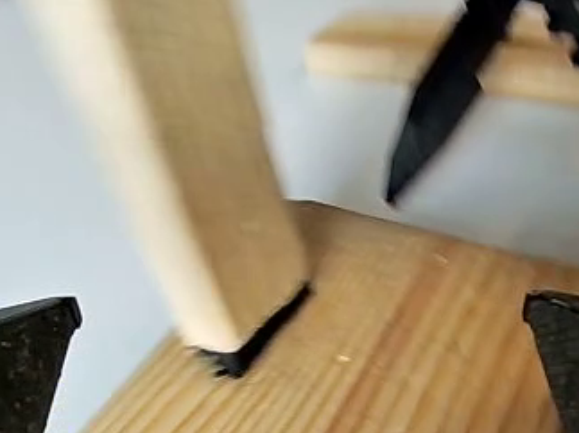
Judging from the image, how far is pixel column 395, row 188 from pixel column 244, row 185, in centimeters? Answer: 8.5 cm
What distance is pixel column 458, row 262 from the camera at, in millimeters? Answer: 183 mm
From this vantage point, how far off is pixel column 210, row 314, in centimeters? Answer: 15.1 cm
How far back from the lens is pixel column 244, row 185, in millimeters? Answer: 148 mm
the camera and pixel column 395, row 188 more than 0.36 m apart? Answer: No
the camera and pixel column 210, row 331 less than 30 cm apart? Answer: Yes
